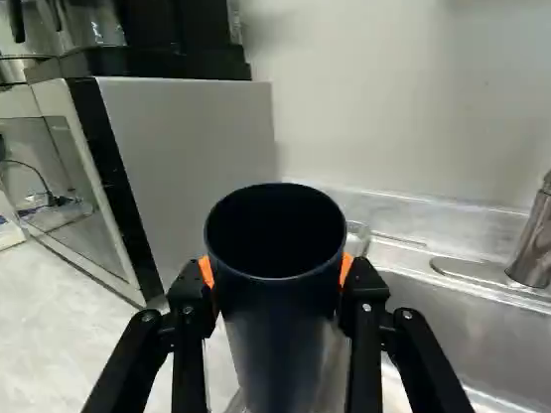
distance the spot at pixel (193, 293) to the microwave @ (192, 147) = 27.4cm
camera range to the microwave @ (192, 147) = 34.7cm
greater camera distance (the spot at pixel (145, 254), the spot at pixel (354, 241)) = the spot at pixel (354, 241)
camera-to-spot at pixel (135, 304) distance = 37.9cm
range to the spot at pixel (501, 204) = 43.4cm
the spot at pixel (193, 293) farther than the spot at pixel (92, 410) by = 4.0cm
